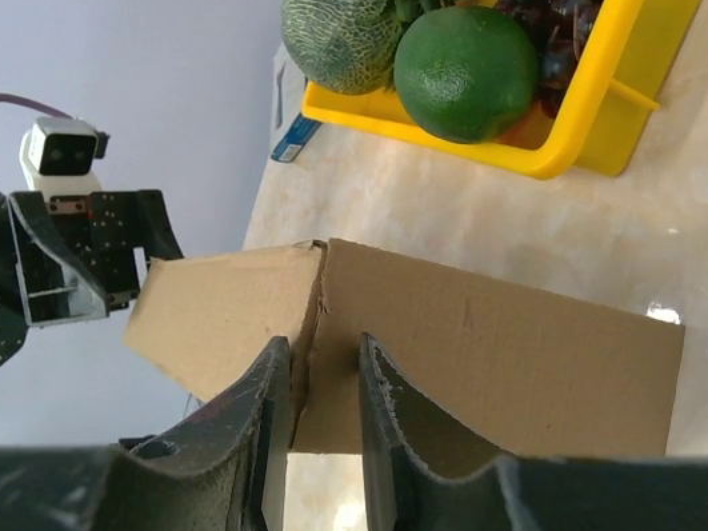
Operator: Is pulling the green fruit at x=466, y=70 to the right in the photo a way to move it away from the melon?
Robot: Yes.
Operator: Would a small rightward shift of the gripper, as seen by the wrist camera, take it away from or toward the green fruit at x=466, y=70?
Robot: Toward.
